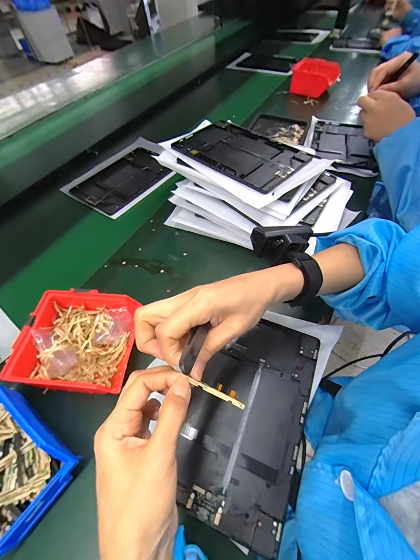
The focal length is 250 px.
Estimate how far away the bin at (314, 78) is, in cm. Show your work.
Endpoints: (291, 78), (339, 78)
Actual size ~ 16.3 cm
Size in the image = 339 - 291 = 48 px
Depth = focal length * actual size / size in the image = 250 * 16.3 / 48 = 84.9 cm
